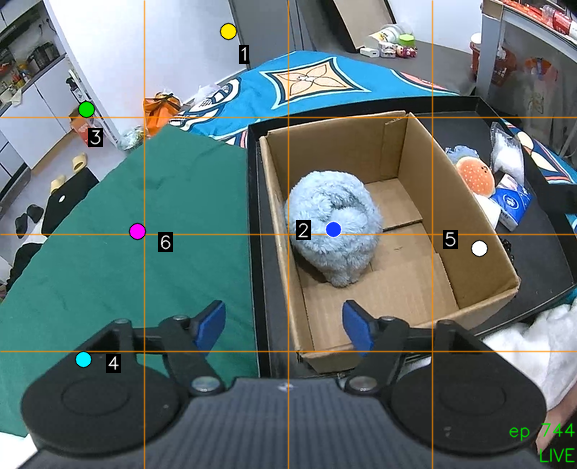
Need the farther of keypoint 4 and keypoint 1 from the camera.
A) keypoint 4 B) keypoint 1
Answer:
B)
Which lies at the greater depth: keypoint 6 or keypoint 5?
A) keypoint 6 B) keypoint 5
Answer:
A)
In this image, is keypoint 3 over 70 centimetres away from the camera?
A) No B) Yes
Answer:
B)
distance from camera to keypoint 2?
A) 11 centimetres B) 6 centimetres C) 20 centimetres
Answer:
C)
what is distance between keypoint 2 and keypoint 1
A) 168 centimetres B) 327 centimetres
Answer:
A)
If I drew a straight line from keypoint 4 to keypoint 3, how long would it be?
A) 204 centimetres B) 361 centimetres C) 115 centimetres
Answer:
A)
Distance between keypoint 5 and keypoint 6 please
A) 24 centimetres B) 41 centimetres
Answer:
B)
